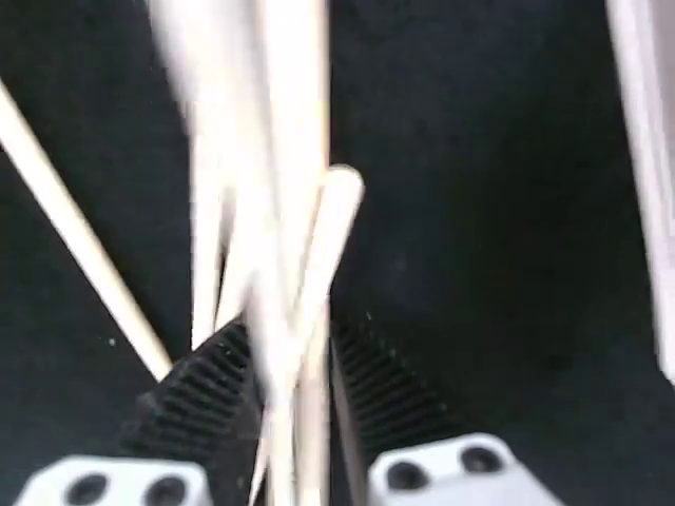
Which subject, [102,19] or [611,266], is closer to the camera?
[102,19]

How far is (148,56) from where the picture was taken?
9.5 cm

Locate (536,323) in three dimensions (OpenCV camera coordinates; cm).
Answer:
(5.6, 2.1, 13.1)

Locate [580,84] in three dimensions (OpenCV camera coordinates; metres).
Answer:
(0.053, -0.034, 0.103)

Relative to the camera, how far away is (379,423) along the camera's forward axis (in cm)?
8.9

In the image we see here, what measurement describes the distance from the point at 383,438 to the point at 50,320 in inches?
3.42

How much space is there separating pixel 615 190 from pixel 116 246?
11.8 centimetres

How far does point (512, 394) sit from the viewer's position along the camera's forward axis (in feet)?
0.463

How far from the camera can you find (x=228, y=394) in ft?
0.315

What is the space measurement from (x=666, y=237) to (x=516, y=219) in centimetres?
4.0

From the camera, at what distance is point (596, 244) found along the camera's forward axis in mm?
121

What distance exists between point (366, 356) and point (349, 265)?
0.90 inches

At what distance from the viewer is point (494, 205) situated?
0.373 ft

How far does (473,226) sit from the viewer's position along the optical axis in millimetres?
116

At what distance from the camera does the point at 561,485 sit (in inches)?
6.31

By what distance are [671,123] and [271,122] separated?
0.089 m

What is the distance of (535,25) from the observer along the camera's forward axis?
9.7 centimetres

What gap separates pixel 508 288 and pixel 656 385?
6.2cm

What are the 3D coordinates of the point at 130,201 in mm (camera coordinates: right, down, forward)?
(-45, -10, 107)

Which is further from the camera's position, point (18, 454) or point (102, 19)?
point (18, 454)

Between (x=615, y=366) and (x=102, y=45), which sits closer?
(x=102, y=45)
